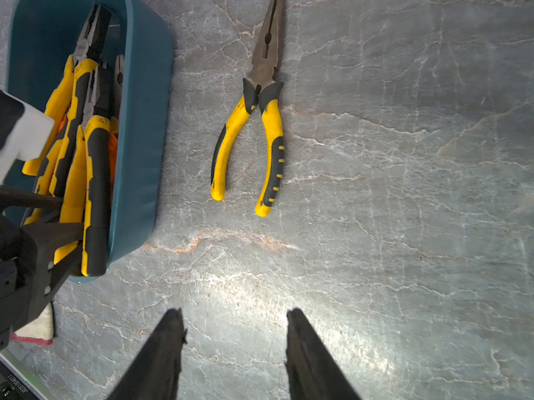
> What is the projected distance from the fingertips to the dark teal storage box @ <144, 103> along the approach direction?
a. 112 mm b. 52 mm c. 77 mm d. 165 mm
d
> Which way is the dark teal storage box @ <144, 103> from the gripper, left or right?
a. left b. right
a
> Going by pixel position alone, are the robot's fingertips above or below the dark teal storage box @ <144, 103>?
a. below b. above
a
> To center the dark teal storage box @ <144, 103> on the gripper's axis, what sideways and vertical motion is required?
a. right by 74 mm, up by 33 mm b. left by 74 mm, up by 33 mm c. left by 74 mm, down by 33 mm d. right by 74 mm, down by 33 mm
b
